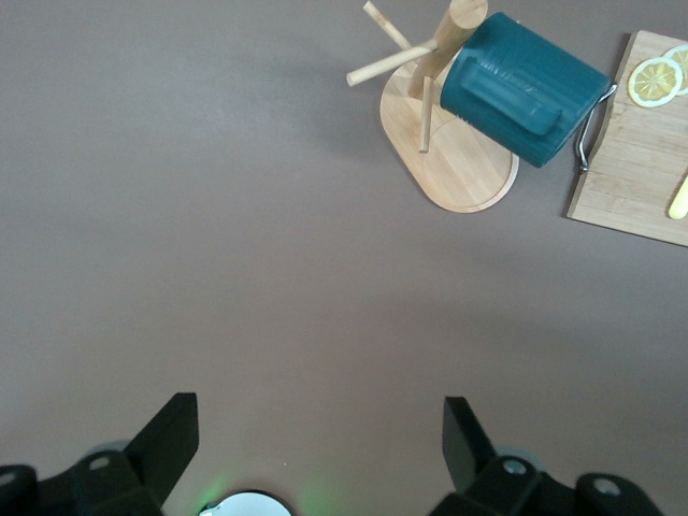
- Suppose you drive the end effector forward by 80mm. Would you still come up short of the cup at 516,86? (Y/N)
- Y.
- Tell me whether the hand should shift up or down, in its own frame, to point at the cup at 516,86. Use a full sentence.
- For pointing at the cup at 516,86, the required vertical shift in the gripper's own frame is up.
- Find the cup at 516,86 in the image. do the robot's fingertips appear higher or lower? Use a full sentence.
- In the image, the robot's fingertips appear lower than the cup at 516,86.
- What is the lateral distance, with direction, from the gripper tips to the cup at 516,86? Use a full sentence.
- To be in line with the cup at 516,86, the fingertips should slide 126mm to the right.
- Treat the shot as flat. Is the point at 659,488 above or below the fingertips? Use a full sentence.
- In the shot, the point at 659,488 is below the fingertips.
